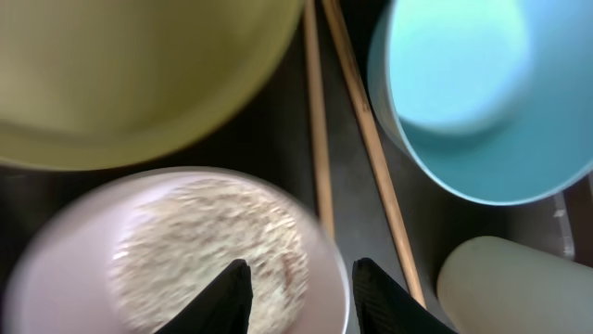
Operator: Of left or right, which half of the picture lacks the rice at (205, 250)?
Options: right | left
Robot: right
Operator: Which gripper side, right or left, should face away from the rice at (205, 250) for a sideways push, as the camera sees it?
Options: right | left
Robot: right
